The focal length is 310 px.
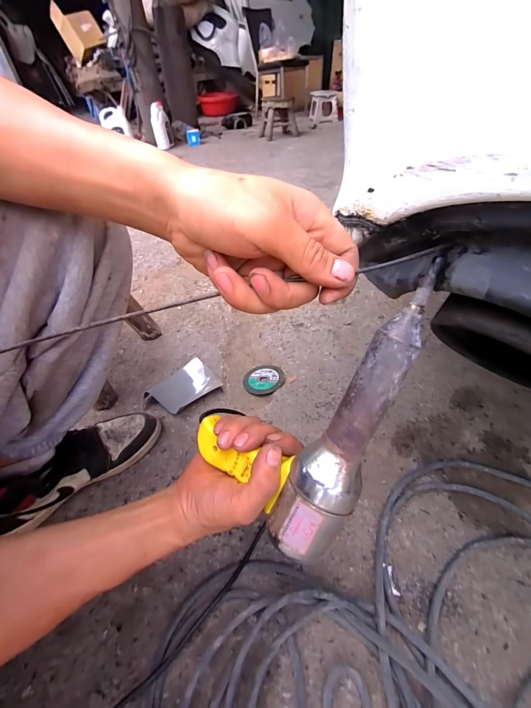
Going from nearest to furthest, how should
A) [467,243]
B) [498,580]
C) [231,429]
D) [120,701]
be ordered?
[467,243]
[231,429]
[120,701]
[498,580]

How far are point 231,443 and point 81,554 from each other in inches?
5.50

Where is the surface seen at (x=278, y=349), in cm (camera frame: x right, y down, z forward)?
(3.0, -1.1, 70.8)

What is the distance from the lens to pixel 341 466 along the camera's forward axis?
0.224 meters

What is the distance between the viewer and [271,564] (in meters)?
0.397

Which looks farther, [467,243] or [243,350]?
[243,350]

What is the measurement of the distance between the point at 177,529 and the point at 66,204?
10.67 inches

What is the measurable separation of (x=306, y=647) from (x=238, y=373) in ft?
1.470

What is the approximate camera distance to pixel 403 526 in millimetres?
422

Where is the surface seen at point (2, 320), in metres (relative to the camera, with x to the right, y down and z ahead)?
(-0.215, -0.027, 0.252)

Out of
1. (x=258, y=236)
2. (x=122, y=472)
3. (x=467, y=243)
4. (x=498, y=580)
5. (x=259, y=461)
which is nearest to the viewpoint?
(x=258, y=236)

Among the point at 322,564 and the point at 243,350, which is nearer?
the point at 322,564

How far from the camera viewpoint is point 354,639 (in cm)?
34.1

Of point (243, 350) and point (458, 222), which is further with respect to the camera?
point (243, 350)

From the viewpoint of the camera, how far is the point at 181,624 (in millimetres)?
360

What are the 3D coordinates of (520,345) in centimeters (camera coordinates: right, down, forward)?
(16.1, -0.5, 19.5)

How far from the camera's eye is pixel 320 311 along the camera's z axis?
31.96 inches

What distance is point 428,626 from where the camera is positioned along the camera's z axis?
33.8cm

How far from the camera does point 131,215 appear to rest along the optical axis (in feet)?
0.683

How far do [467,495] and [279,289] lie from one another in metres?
0.456

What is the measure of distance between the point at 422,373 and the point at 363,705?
48.9 cm

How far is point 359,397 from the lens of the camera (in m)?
0.218

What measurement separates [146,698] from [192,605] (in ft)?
0.270
